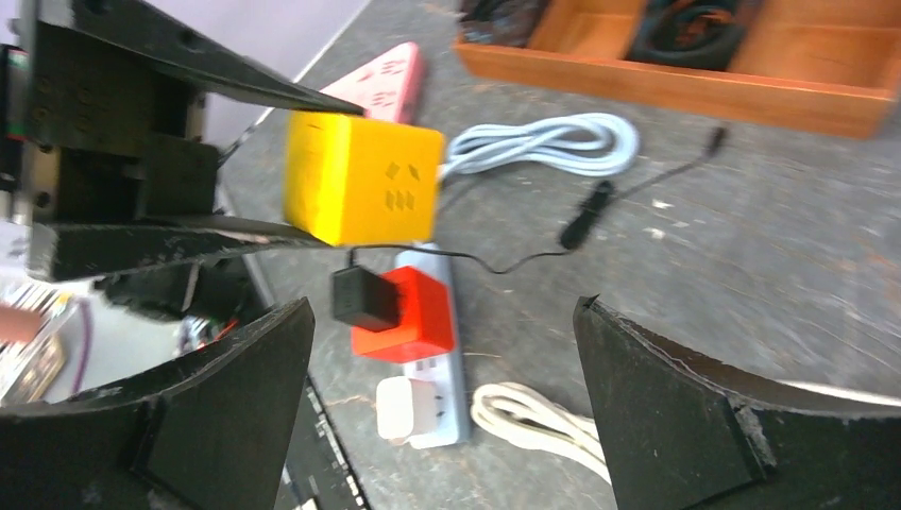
1. Should someone push the pink triangular socket block seen at (379,87) rightward, as the camera sees it, to bring it within the gripper's reach?
Yes.
2. Assuming identical actual sizes, which would cover more pixels: the pink triangular socket block seen at (379,87) or the red cube adapter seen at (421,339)?
The red cube adapter.
3. Were both items moved onto the same ray from the camera without changing their distances, which would be the occluder, the red cube adapter or the pink triangular socket block seen at (379,87)?
The red cube adapter.
